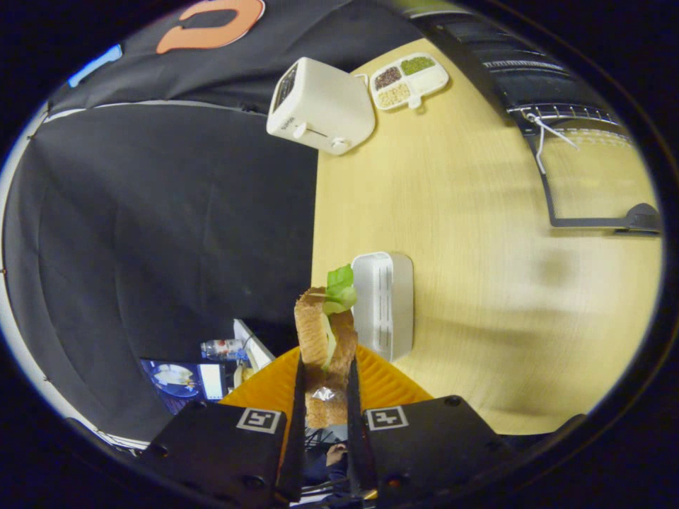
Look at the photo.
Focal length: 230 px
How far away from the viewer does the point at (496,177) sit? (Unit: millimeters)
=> 205 millimeters
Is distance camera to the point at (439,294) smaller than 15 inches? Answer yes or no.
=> Yes
